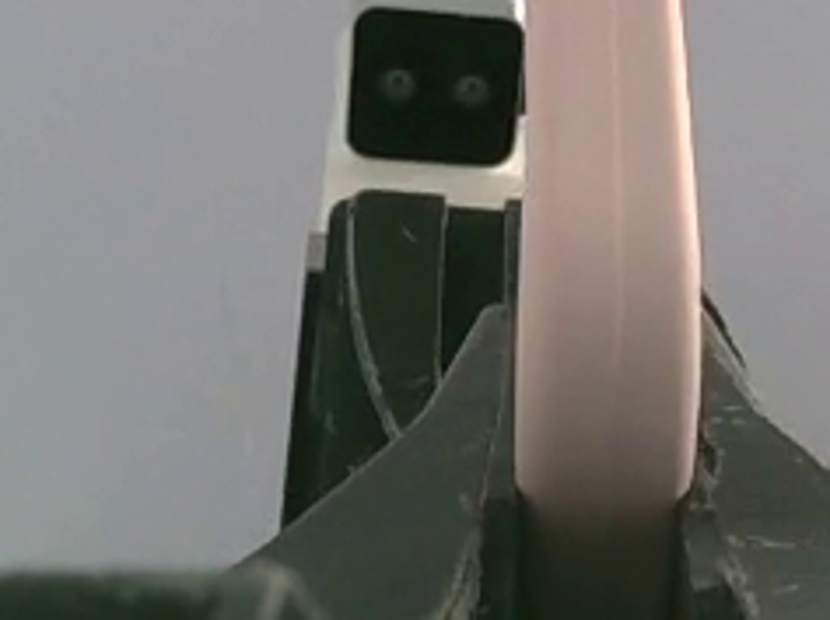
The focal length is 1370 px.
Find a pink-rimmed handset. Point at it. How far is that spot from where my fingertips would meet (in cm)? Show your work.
Where the fingertips would meet: at (601, 331), depth ~ 14.9 cm
Pink-rimmed handset: at (611, 211), depth ~ 9.8 cm
Forward = object depth - fingertip depth = 9.8 - 14.9 = -5.1 cm
Right of the fingertips ~ 0.1 cm
Down from the fingertips ~ -1.5 cm
Total distance = sqrt(forward**2 + right**2 + down**2) = sqrt((-5.1)**2 + 0.1**2 + (-1.5)**2) = 5.3 cm
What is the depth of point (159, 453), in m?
0.789
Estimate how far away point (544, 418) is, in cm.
9.4
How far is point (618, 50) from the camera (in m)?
0.109
